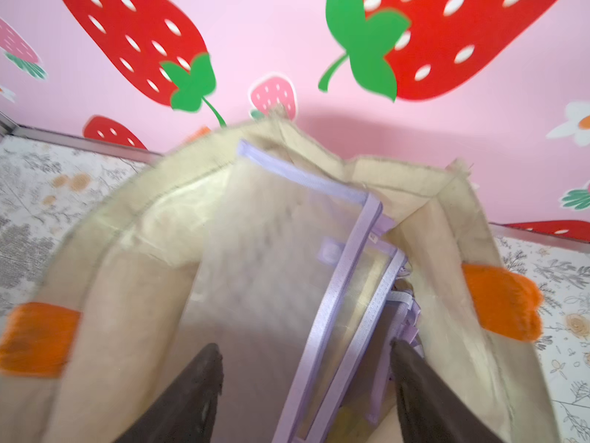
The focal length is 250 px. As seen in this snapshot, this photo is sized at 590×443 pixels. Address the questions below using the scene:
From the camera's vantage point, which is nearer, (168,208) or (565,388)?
(168,208)

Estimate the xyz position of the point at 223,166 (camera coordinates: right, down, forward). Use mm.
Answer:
(-62, -45, 218)

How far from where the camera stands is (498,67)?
0.731ft

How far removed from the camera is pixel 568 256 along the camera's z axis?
35.8cm

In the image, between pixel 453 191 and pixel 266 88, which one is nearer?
pixel 453 191

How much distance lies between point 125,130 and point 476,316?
1.960 feet

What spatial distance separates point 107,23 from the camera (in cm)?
30.7

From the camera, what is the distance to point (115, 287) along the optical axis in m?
0.20

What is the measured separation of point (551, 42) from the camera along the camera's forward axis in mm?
197

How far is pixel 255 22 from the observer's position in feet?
0.84

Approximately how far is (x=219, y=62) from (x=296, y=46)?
0.10 meters

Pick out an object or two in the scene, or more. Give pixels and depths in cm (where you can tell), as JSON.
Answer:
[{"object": "orange handles", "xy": [502, 303], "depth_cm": 13.7}, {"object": "lavender mesh pencil pouch", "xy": [280, 249]}]

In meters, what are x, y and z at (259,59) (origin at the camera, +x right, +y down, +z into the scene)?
(-0.041, -0.176, 0.289)

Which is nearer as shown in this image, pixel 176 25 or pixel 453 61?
pixel 453 61

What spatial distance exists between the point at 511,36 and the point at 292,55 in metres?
0.20

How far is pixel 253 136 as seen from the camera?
198mm

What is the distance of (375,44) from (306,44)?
0.07 metres

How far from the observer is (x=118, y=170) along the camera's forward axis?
1.602 ft
